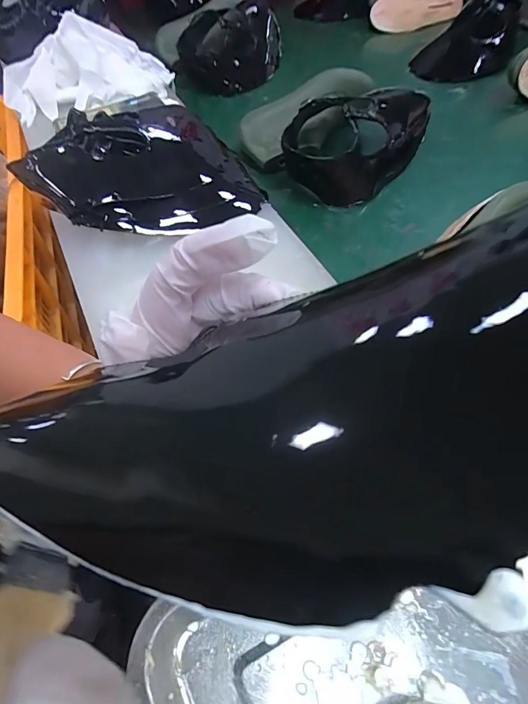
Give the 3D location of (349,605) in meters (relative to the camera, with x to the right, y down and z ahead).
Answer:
(0.053, 0.158, 0.223)

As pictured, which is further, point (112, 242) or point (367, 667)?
point (112, 242)

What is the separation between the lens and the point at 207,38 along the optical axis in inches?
30.37

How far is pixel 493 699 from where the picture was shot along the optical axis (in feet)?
0.661

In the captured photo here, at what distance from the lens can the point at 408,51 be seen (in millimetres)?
917

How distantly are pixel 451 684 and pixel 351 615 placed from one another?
61mm

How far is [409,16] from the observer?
0.788 m

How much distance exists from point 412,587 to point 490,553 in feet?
0.185

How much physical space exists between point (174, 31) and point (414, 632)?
3.521ft

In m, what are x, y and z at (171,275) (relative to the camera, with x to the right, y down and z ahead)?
(-0.037, -0.030, 0.144)

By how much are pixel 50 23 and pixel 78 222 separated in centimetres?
61.0

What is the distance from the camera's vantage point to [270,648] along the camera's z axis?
0.691ft

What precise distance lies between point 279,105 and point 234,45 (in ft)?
1.011

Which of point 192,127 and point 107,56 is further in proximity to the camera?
point 107,56

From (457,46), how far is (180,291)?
34.41 inches

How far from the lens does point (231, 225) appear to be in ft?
0.427

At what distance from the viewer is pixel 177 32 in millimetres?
807

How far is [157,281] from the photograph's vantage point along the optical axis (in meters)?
0.148

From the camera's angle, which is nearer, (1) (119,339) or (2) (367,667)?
(1) (119,339)

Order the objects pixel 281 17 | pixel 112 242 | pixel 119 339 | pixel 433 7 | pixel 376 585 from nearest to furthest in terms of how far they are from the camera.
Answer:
1. pixel 119 339
2. pixel 376 585
3. pixel 112 242
4. pixel 433 7
5. pixel 281 17

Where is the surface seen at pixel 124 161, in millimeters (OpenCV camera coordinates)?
(-160, -215, 422)

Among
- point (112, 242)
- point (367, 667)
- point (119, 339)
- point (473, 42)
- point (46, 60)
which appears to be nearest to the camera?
point (119, 339)

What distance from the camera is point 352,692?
19.9 centimetres
